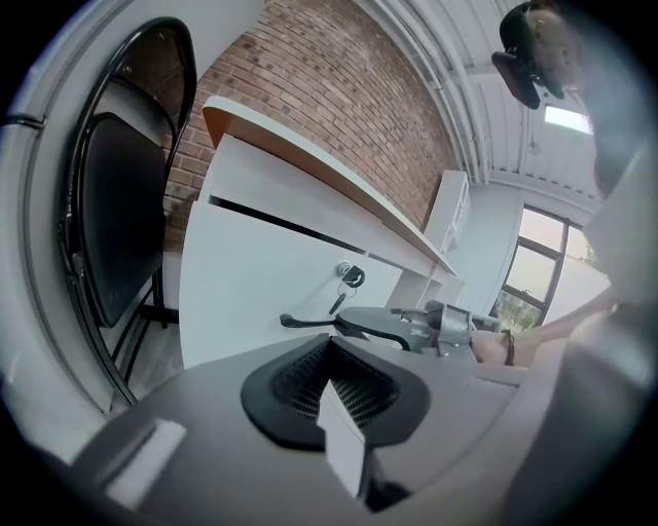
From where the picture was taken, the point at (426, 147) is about 1239 mm away.
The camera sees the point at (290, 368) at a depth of 66 mm.
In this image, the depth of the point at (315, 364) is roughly 86 mm.
